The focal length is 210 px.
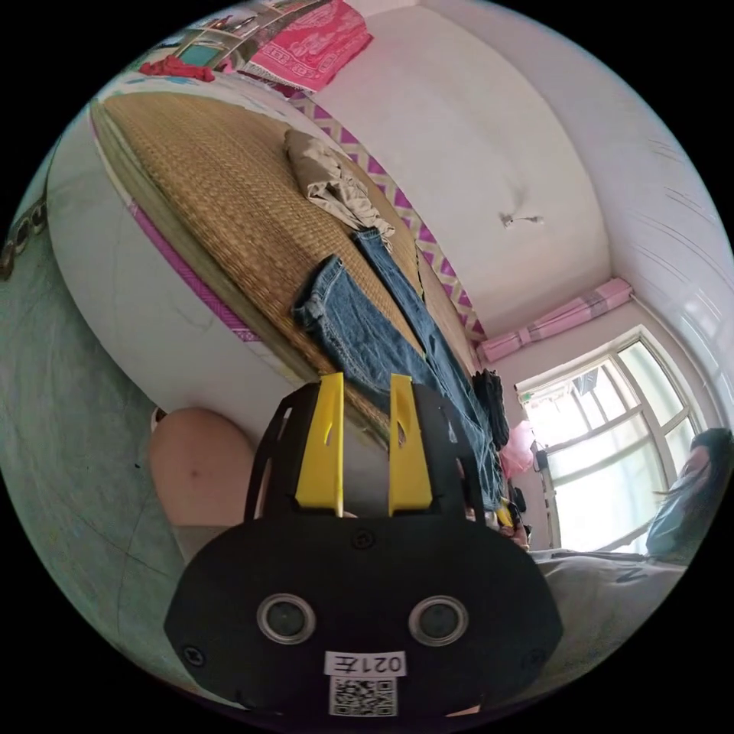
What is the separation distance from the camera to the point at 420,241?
197.4 centimetres

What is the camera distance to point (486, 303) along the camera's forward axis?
2.376 metres

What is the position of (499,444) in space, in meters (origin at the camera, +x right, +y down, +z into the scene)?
(0.769, 0.421, 1.119)

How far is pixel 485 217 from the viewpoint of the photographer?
1.652 metres

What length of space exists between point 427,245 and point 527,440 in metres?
2.109

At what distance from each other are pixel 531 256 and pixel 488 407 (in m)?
1.975

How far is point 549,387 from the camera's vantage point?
6.444ft

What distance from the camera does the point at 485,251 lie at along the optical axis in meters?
1.928

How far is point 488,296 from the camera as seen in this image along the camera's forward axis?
230.0cm

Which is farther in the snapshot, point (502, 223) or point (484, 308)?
point (484, 308)

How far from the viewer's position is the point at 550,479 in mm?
1429

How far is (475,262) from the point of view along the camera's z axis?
2046mm

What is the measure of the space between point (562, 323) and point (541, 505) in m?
2.030

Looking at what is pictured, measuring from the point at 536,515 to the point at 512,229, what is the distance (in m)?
2.781

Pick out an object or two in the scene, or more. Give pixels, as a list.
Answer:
- woven mat [206,176]
- beige garment [332,180]
- blue jeans [382,329]

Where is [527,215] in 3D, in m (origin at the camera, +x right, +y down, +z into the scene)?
(1.603, -1.623, 1.482)
